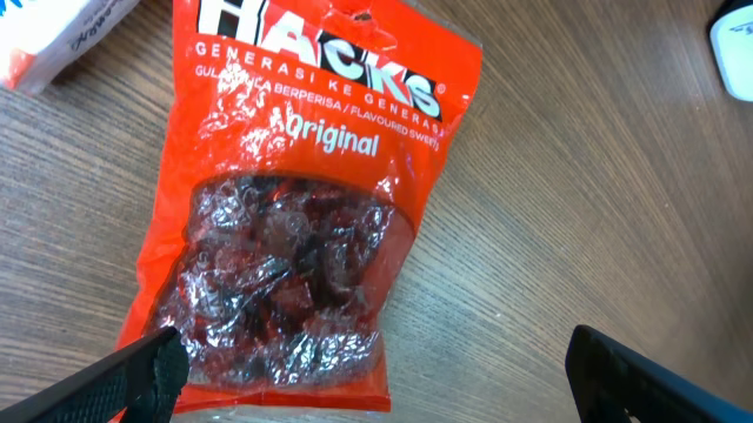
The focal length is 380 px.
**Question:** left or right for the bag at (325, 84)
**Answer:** Left.

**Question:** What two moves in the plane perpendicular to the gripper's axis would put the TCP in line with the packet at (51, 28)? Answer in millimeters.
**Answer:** Left: 73 millimeters; up: 72 millimeters.

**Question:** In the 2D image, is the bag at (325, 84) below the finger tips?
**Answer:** No.

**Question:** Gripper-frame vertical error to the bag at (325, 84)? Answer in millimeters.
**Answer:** Up: 57 millimeters.

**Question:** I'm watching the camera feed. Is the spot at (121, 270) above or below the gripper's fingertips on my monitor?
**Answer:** Above.

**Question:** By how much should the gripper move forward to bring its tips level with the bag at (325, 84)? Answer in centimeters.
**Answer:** 4.8 centimeters.

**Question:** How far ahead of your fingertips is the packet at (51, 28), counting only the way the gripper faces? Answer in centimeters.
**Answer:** 2.5 centimeters.

